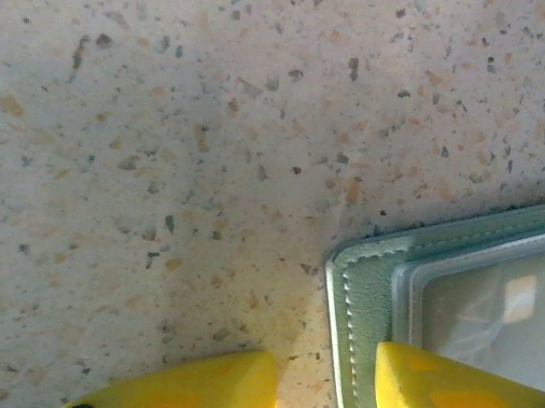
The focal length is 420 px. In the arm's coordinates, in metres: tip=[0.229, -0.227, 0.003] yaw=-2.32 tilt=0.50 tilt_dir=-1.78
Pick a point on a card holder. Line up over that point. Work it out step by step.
Card holder: at (362, 319)
Where the gripper would land: (317, 360)
Error right in the image ~ 0.011 m
Error up in the image ~ 0.009 m
Image right, in the arm's axes = (cos(yaw), sin(yaw)) = (cos(-2.32), sin(-2.32)) = (-0.681, -0.732)
Image up, in the arm's axes = (-sin(yaw), cos(yaw)) = (0.732, -0.681)
Move = error right * image right + error up * image up = 0.011 * (-0.681, -0.732) + 0.009 * (0.732, -0.681) = (-0.001, -0.014) m
New position = tip + move = (0.229, -0.227) + (-0.001, -0.014) = (0.228, -0.241) m
Length of the move = sqrt((-0.001)**2 + (-0.014)**2) = 0.014 m
Lined up before moving (within 0.02 m)? 0.014 < 0.02, so yes
